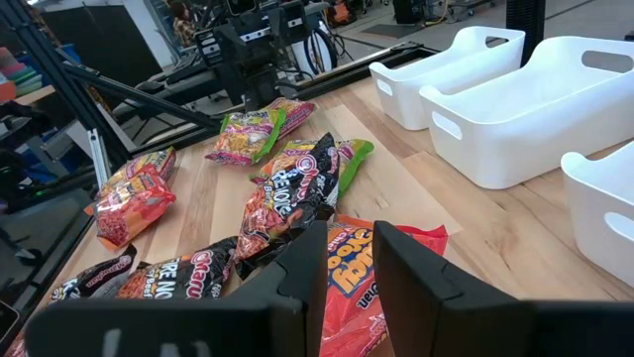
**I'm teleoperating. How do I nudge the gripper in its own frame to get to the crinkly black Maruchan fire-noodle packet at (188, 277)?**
141 mm left, then 145 mm down, then 168 mm forward.

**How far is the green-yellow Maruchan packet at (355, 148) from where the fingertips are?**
322 mm.

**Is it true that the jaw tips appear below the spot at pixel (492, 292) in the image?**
No.

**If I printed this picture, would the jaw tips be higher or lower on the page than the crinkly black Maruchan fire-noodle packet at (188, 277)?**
Higher.

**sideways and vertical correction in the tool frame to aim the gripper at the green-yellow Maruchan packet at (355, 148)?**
35 mm right, then 53 mm down.

